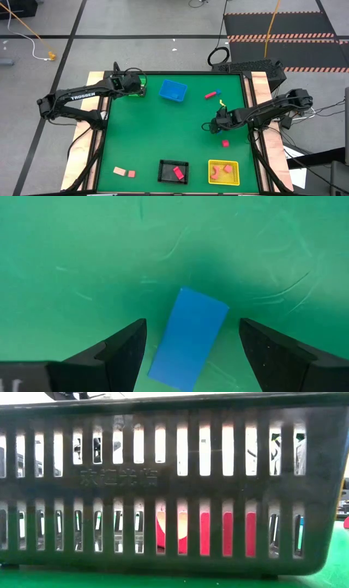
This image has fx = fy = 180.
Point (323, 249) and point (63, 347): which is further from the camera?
Point (63, 347)
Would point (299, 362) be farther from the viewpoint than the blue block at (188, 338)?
No
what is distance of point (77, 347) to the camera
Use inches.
5 inches
